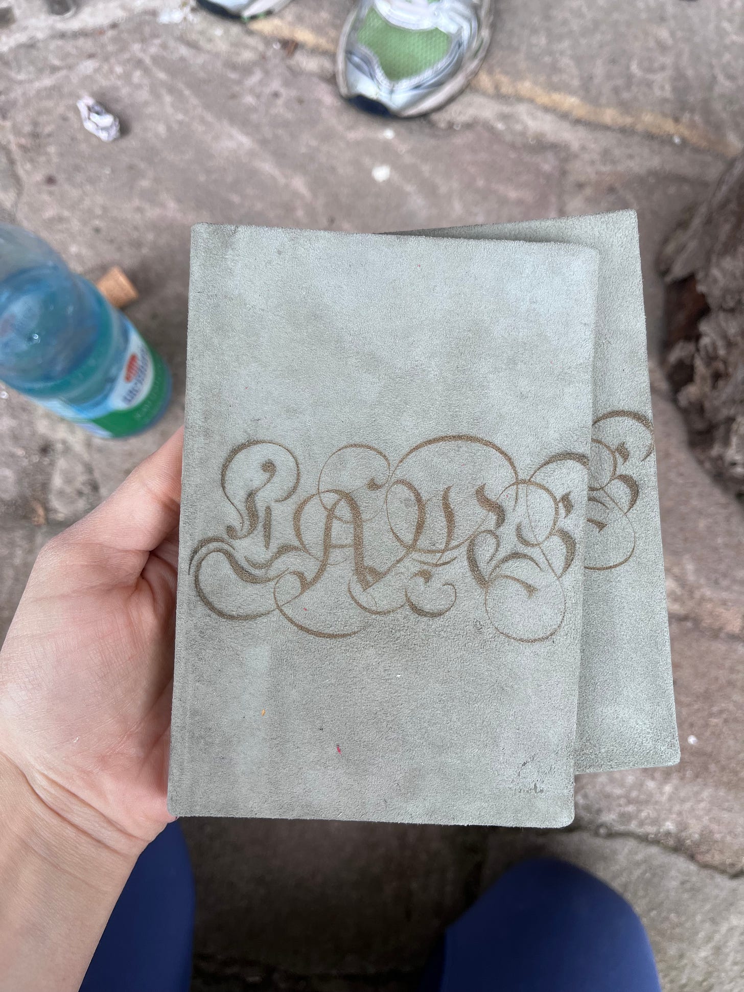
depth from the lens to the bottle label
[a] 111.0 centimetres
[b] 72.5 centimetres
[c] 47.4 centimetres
[c]
